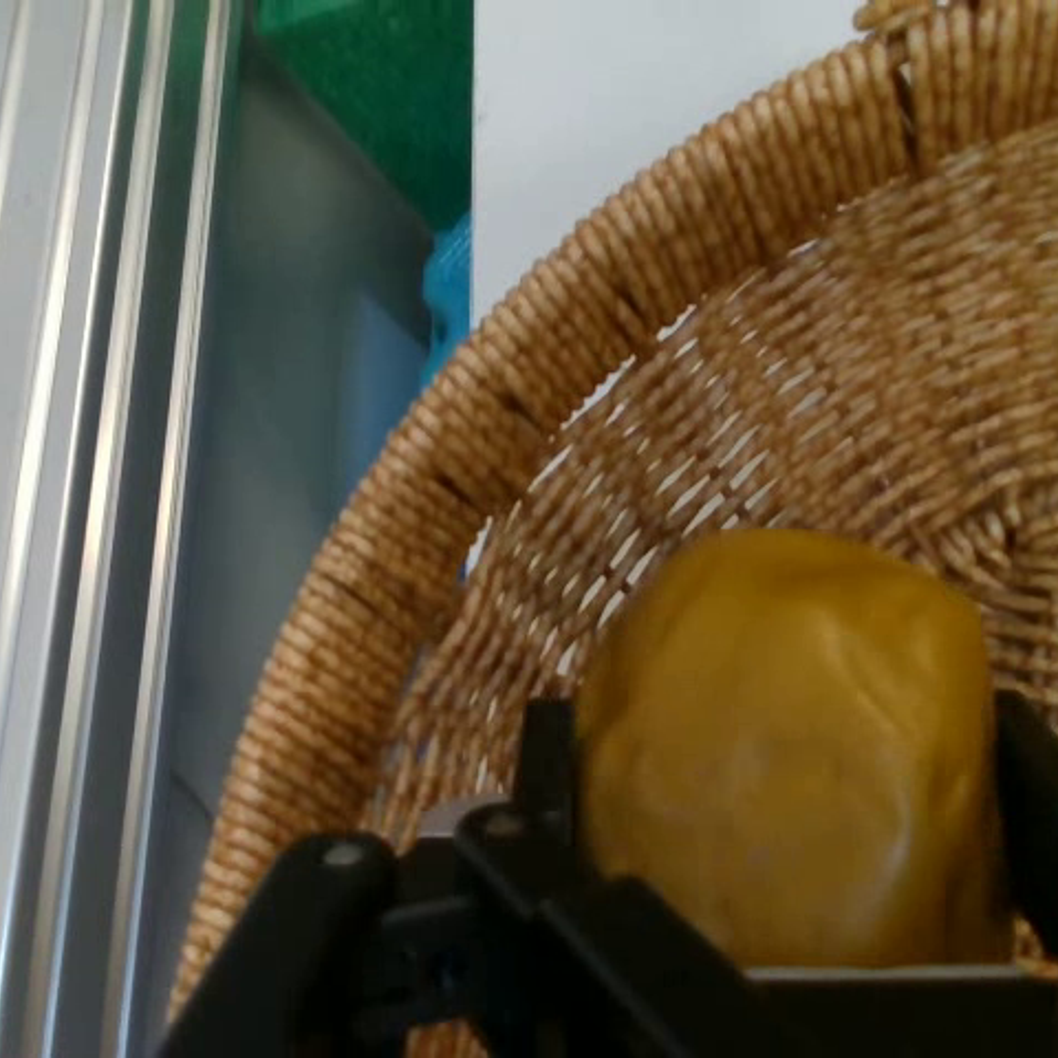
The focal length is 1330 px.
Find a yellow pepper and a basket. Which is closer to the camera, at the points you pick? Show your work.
Yellow pepper: at (783, 704), depth ~ 15.3 cm
Basket: at (907, 309), depth ~ 20.6 cm
Compare the depths: 15.3 < 20.6
Closer to the camera: yellow pepper
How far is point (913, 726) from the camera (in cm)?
14.9
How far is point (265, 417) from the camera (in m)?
0.51
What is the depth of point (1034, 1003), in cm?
10.7
